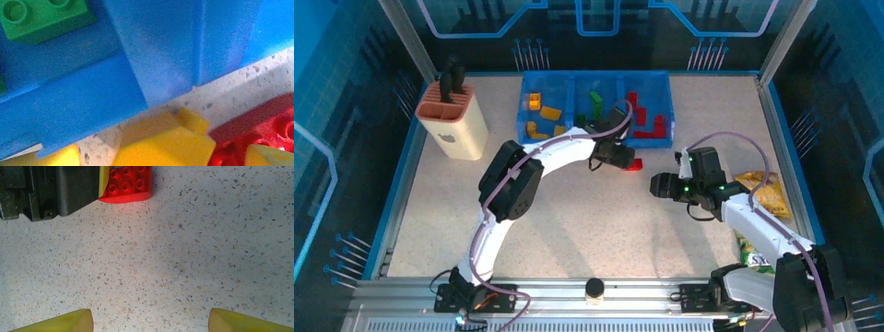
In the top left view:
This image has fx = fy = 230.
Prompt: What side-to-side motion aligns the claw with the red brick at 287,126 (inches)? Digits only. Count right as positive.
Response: +2.1

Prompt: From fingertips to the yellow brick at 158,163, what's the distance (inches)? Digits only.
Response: 0.5

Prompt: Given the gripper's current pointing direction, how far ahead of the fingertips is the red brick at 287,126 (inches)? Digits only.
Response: 0.3

